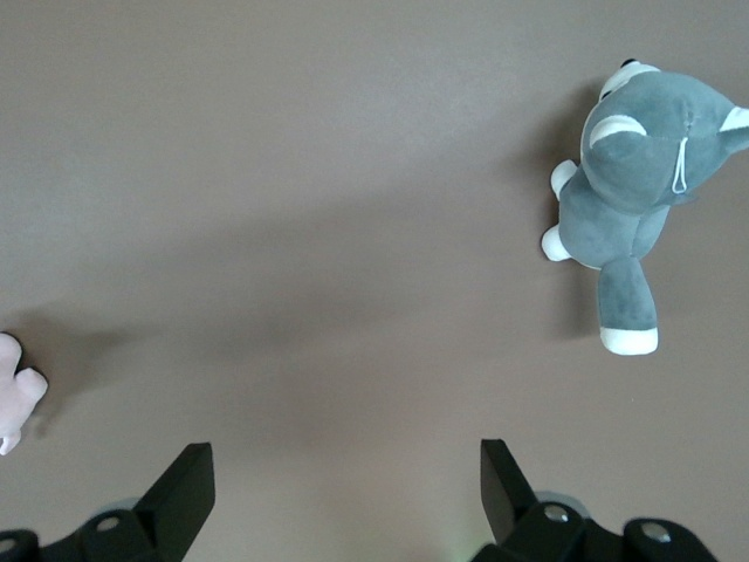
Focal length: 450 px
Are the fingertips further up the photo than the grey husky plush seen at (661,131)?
no
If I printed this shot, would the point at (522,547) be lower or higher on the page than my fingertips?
lower
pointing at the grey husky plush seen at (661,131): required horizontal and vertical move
9.3 inches right, then 6.1 inches up
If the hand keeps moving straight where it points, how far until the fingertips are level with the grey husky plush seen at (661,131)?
8.1 inches
